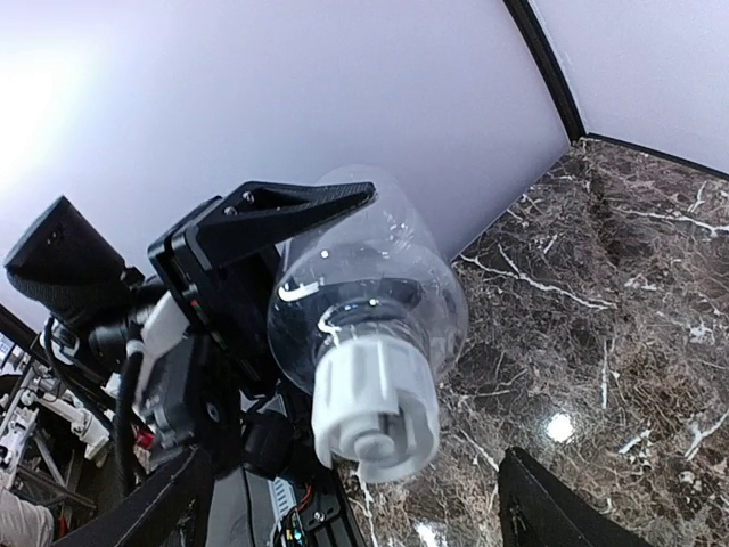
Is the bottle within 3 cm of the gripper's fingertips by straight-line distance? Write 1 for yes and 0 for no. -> 0
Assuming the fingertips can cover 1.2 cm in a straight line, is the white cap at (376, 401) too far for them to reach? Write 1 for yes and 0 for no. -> 1
